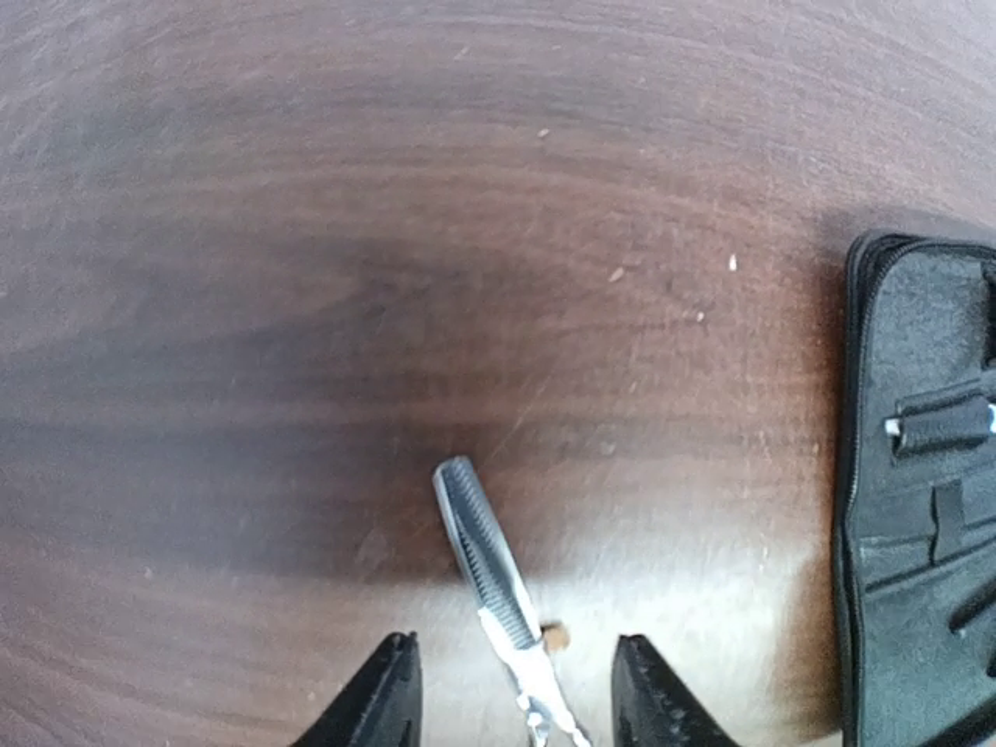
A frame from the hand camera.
Is the black case at [914, 517] at a distance of less than 11 inches from the tips of the gripper fingers?
(A) Yes (B) No
A
